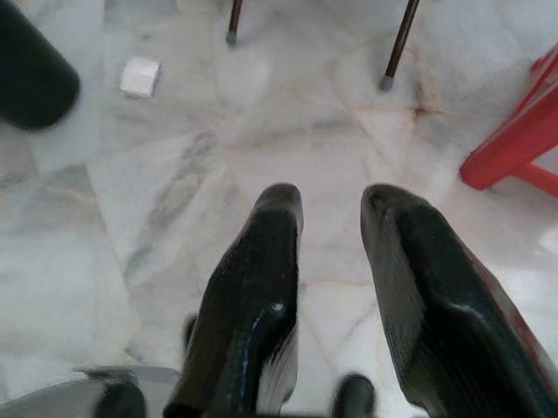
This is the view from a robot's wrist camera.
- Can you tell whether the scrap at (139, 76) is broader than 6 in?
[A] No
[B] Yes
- [A]
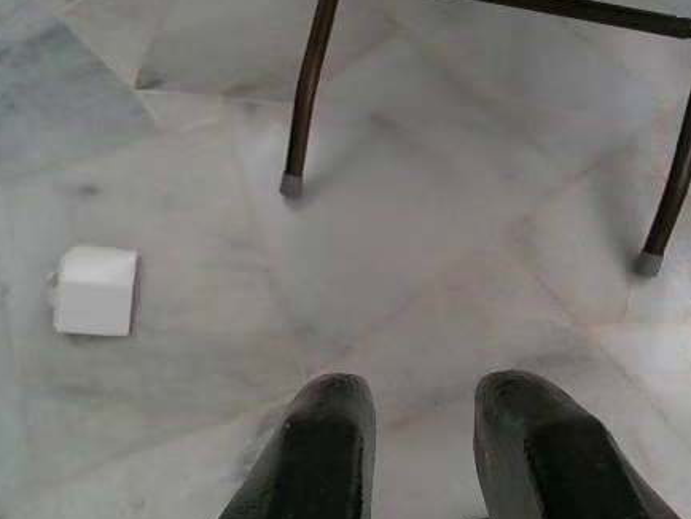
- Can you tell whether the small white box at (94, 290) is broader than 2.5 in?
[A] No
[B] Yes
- [B]
